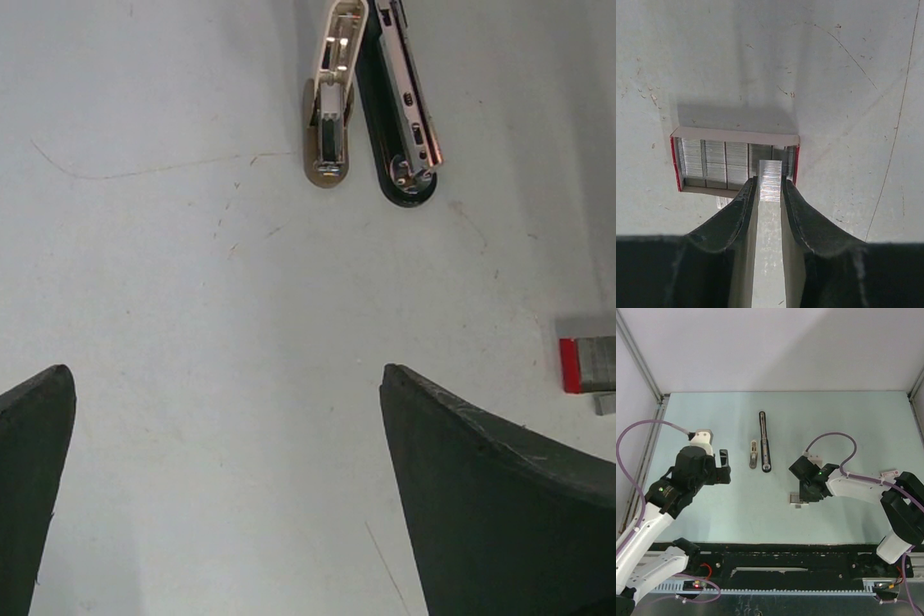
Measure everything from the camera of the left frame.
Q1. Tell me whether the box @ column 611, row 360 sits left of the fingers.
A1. no

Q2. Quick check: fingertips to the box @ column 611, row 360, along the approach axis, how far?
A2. 12 centimeters

